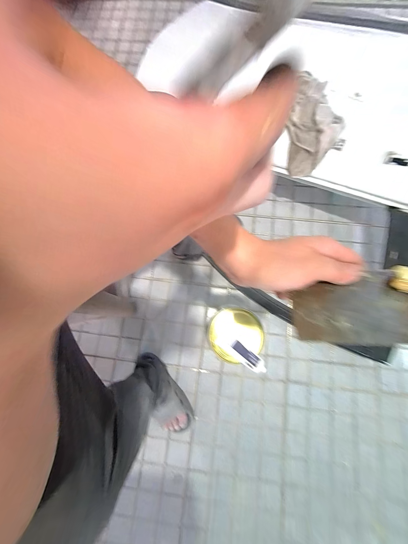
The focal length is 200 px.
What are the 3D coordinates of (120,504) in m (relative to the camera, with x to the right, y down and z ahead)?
(-0.283, 0.792, 0.694)

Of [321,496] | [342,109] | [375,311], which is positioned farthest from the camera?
[342,109]

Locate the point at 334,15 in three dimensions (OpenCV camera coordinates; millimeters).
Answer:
(564, -1109, 883)

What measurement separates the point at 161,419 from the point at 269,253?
2.380ft

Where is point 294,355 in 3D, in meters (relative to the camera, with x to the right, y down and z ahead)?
(0.326, 0.301, 0.736)

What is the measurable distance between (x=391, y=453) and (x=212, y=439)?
59.1cm

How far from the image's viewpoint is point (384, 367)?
2.384ft

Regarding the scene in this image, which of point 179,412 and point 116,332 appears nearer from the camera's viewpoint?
point 179,412

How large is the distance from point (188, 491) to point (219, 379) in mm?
360

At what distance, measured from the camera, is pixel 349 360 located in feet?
2.407

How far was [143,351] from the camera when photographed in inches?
29.75

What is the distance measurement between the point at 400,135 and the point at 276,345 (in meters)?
0.804

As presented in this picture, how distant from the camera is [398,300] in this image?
0.603 ft

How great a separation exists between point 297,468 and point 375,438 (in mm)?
282

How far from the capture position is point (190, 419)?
694mm

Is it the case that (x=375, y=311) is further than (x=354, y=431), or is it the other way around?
(x=354, y=431)

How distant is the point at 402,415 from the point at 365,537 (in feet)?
1.261

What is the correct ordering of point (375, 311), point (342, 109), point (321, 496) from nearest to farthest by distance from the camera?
point (375, 311)
point (321, 496)
point (342, 109)

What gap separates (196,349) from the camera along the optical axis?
2.456ft

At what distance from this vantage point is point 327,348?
74.0 centimetres

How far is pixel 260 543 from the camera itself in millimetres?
638

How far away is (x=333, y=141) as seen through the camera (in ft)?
2.176

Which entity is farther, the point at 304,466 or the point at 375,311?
the point at 304,466
